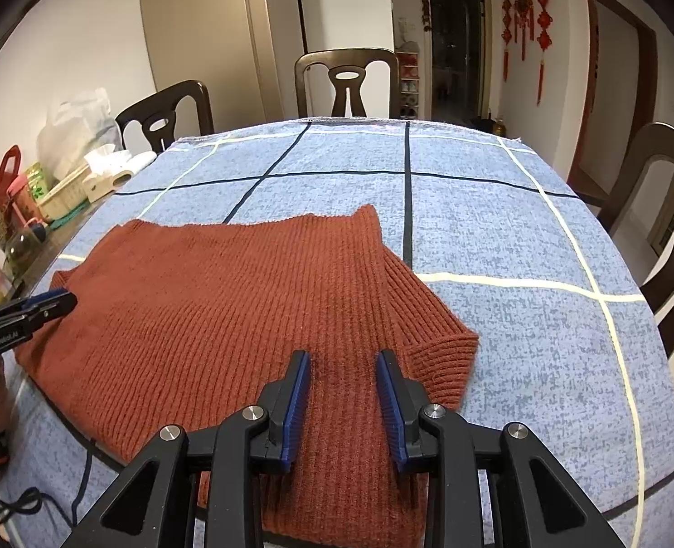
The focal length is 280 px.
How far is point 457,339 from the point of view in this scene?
124mm

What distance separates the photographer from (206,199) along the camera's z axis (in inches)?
11.37

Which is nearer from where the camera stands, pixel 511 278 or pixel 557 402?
pixel 557 402

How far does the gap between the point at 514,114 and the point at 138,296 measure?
10.251 feet

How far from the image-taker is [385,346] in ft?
0.41

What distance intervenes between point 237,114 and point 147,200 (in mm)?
861

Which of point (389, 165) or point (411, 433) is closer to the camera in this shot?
point (411, 433)

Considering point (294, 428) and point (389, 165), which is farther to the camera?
point (389, 165)

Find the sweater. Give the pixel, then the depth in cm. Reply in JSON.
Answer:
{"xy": [216, 294], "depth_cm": 16.1}

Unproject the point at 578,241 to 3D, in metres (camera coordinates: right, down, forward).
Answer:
(0.223, -0.034, 0.186)

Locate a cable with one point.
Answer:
(35, 497)

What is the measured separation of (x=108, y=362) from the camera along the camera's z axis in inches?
4.72

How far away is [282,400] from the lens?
83 millimetres

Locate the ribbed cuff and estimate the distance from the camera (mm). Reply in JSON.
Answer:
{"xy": [438, 353], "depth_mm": 121}

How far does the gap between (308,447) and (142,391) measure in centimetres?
9.3

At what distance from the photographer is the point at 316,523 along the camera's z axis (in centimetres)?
7.2

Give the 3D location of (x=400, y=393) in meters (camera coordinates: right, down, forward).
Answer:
(0.021, 0.039, 0.085)

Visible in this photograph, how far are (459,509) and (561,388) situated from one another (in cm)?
11.4

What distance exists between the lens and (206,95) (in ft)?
2.11

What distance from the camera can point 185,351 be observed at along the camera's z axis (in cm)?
12.8
